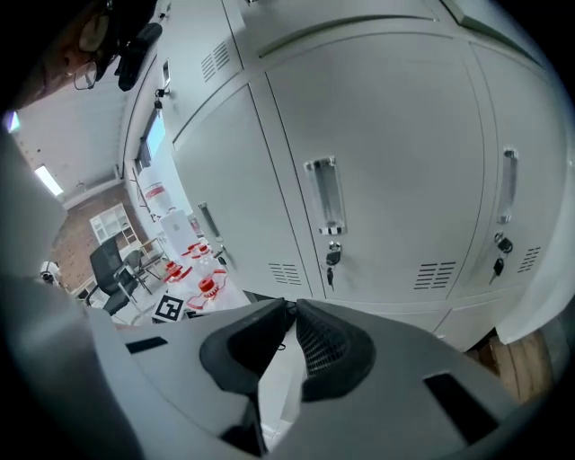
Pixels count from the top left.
[INFO] camera depth of the spot at [339, 153]: 15.9cm
[INFO] sensor-to-spot at [375, 251] distance: 19.7cm
[INFO] depth at the spot at [262, 140]: 19.1cm
[INFO] the spot at [265, 216] depth from viewpoint: 25.8cm
